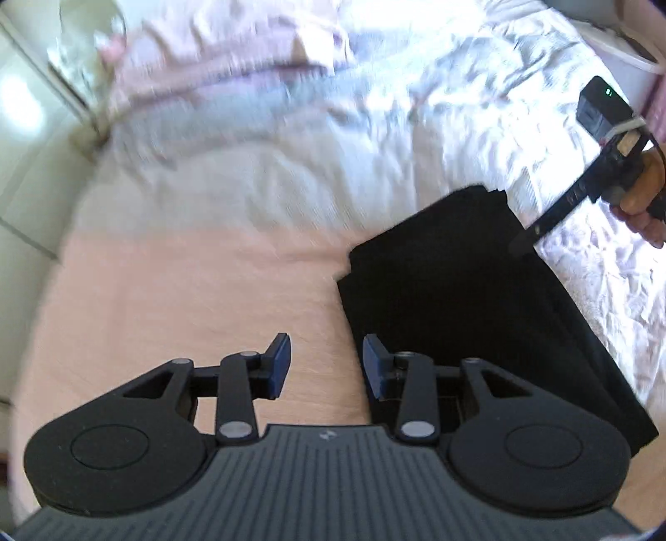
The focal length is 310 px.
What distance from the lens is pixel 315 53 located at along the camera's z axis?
52.5 cm

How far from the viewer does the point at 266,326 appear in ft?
1.231

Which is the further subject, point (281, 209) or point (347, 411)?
point (281, 209)

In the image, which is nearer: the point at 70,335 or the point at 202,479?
the point at 202,479

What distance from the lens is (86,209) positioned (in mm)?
653

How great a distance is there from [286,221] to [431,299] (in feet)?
0.754

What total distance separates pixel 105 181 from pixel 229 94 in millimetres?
430

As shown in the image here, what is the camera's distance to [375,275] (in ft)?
1.177

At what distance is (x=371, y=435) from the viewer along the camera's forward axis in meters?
0.060

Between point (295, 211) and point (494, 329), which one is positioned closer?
point (494, 329)

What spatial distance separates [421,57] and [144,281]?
680 mm

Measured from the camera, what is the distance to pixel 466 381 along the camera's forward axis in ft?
0.279

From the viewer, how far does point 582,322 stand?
0.818ft

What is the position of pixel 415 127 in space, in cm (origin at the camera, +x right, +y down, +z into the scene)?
(13.3, -22.9, 43.2)

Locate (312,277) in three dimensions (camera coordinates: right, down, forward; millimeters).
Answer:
(-23, 5, 385)

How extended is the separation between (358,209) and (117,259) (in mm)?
490

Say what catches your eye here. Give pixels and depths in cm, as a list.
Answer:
- crumpled white duvet [436,125]: 42.1 cm
- pale pink cloth [216,54]: 56.7 cm
- black garment [465,300]: 30.9 cm

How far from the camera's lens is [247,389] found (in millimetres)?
81
